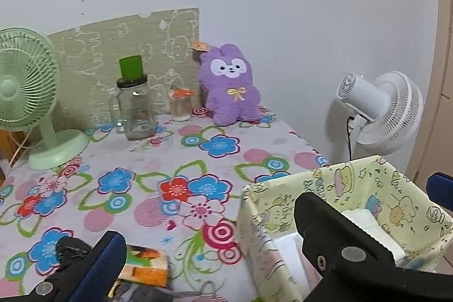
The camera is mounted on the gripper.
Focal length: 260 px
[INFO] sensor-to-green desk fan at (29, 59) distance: 34.0 centimetres.
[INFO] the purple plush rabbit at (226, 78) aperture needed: 11.9 centimetres.
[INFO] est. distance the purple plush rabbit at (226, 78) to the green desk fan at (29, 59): 44.1 centimetres.
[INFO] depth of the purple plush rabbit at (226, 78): 60.2 centimetres.
